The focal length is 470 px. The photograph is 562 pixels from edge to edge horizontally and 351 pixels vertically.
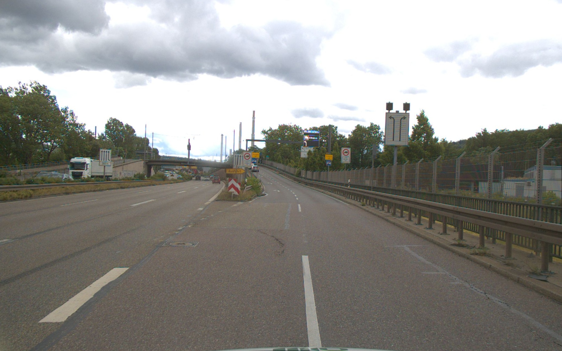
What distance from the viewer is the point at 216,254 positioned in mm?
9159

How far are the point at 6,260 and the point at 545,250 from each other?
990 centimetres

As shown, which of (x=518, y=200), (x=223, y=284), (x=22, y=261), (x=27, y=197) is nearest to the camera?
(x=223, y=284)

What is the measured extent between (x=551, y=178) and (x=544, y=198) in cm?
51

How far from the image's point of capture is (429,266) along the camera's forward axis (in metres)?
8.28

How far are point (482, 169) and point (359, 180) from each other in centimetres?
2442

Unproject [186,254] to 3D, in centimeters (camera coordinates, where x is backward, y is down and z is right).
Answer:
(-895, 149, -187)

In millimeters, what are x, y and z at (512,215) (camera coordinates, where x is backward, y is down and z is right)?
(-10505, 907, 5049)

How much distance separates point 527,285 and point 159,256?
6254 mm

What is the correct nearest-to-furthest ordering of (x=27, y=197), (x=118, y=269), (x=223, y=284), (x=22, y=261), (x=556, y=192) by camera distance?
(x=223, y=284) → (x=118, y=269) → (x=22, y=261) → (x=556, y=192) → (x=27, y=197)

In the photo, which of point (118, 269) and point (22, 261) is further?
point (22, 261)

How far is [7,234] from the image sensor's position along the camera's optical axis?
12244 mm

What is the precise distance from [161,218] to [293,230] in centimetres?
549

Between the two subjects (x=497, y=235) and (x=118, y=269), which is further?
(x=497, y=235)

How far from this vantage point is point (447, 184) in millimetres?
15971

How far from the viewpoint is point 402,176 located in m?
22.6

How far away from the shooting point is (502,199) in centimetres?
1089

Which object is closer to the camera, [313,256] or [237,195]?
[313,256]

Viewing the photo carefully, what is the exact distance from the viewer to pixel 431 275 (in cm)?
756

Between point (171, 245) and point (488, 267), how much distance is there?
629 cm

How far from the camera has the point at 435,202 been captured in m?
13.8

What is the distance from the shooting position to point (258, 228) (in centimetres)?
1411

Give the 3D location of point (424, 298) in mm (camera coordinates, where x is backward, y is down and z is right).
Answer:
(-6155, 1567, 1812)
